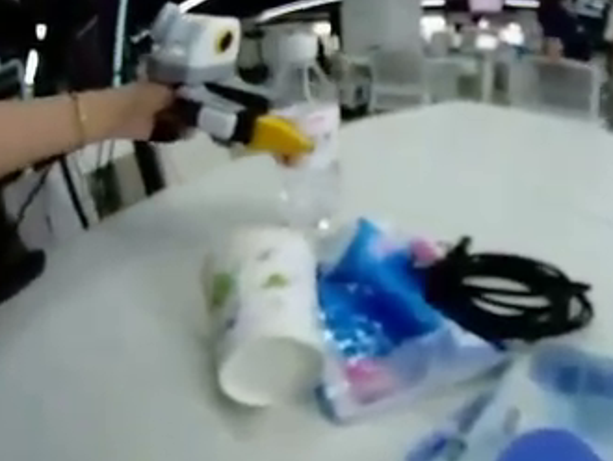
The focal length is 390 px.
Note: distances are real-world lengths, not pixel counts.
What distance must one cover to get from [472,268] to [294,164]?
170 mm

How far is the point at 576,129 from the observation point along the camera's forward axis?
737mm

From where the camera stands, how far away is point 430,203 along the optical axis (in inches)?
15.60

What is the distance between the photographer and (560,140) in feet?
2.065

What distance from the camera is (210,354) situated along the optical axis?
23.8 centimetres

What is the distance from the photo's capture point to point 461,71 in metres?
3.253

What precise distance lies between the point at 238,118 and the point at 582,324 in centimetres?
29.4

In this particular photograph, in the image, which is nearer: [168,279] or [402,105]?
[168,279]

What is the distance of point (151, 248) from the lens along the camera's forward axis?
1.324 ft

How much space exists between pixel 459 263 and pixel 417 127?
1.787ft

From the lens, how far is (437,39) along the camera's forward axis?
4.609 meters

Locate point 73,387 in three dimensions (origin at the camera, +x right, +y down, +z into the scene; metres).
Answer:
(-0.171, 0.097, 0.229)

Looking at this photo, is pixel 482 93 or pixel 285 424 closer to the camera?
pixel 285 424

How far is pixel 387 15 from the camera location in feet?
15.370

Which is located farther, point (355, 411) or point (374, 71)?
point (374, 71)

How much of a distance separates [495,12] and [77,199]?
321.6 centimetres

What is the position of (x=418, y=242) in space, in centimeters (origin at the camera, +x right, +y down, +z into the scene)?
(8.3, 0.8, 28.6)
